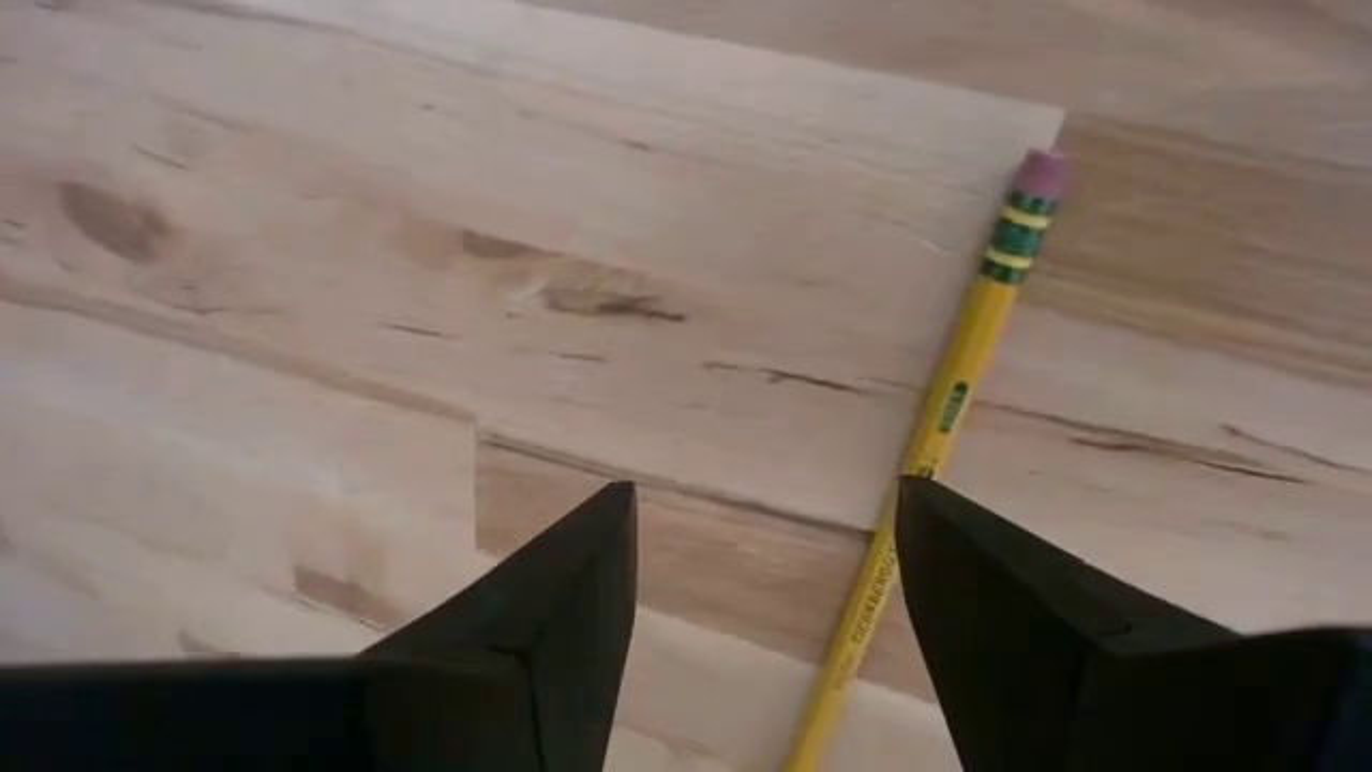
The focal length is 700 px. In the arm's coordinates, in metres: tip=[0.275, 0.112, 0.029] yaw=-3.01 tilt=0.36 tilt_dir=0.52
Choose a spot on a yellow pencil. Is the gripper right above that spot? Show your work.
Yellow pencil: pixel (1032, 202)
Going straight down, the gripper lands at: (813, 395)
Offset right in the image ~ 0.033 m
Offset up in the image ~ 0.041 m
Image right, in the arm's axes = (cos(yaw), sin(yaw)) = (cos(-3.01), sin(-3.01)) = (-0.991, -0.131)
Image up, in the arm's axes = (-sin(yaw), cos(yaw)) = (0.131, -0.991)
Move = offset right * image right + offset up * image up = 0.033 * (-0.991, -0.131) + 0.041 * (0.131, -0.991) = (-0.027, -0.045) m
Target = tip + move = (0.275, 0.112) + (-0.027, -0.045) = (0.248, 0.067) m
Distance to move = sqrt((-0.027)**2 + (-0.045)**2) = 0.052 m
Lined up (within 0.02 m)? 0.052 >= 0.02, so no
